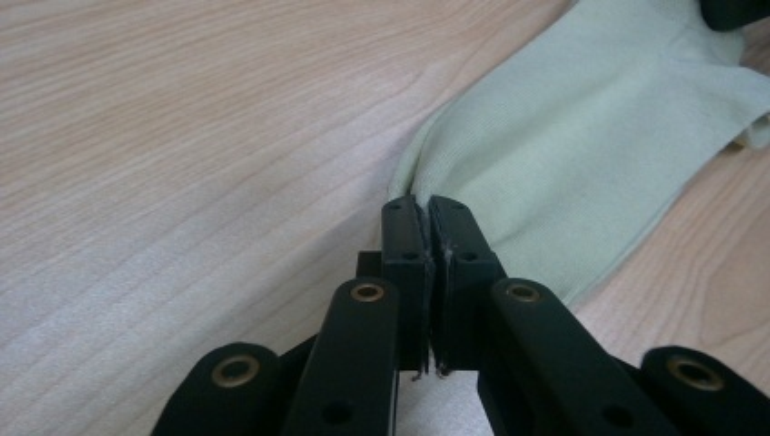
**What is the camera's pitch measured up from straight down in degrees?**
24

